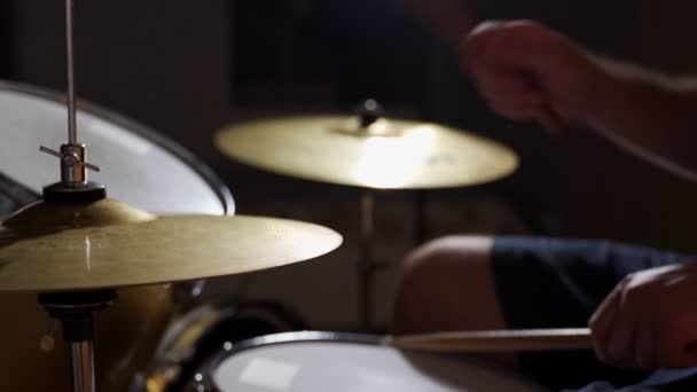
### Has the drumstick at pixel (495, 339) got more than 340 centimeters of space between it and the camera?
no

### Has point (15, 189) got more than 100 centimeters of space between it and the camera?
yes

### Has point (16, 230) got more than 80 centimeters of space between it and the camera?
yes

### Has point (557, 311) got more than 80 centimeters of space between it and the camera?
yes

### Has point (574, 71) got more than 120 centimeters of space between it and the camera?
yes

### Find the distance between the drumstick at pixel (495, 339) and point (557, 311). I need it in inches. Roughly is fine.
About 10 inches apart.

